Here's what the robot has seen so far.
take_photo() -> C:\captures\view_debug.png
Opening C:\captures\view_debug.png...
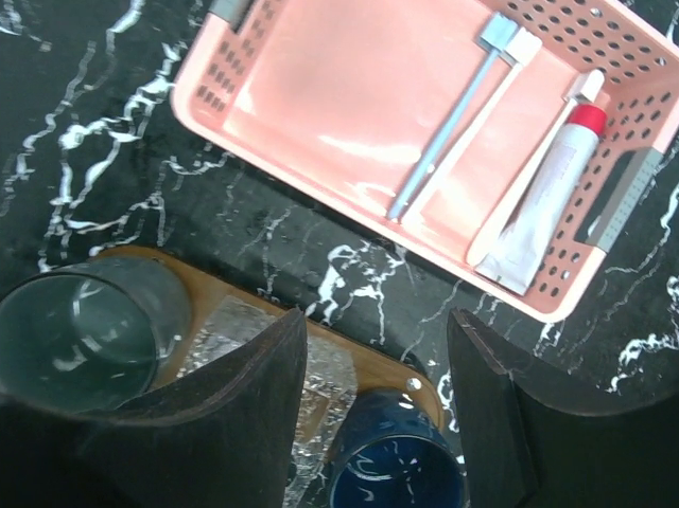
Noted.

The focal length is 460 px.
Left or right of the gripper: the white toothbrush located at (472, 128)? right
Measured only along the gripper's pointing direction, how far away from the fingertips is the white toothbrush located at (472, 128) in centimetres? 23.6 cm
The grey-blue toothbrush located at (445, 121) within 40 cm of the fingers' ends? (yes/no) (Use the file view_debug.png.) yes
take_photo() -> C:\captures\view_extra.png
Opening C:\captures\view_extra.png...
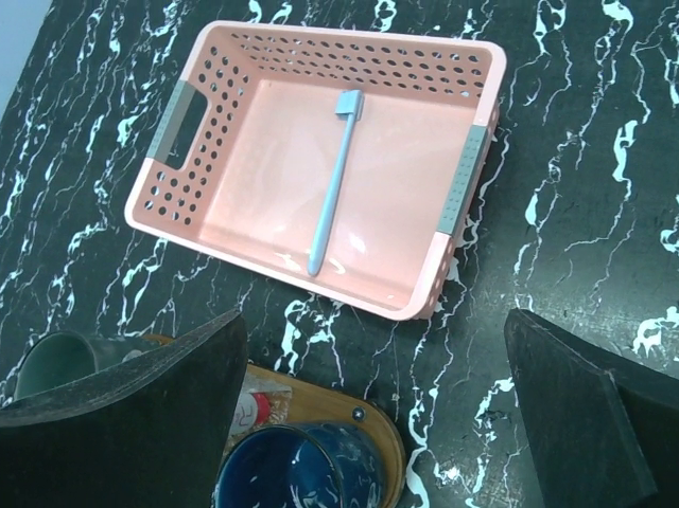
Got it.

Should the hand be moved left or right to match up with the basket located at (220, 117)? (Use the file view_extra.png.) left
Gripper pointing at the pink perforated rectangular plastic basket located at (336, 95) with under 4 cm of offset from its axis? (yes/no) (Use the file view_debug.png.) no
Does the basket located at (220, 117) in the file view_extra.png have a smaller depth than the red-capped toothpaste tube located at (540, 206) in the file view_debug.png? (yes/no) no
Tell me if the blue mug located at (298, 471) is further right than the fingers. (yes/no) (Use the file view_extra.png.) no
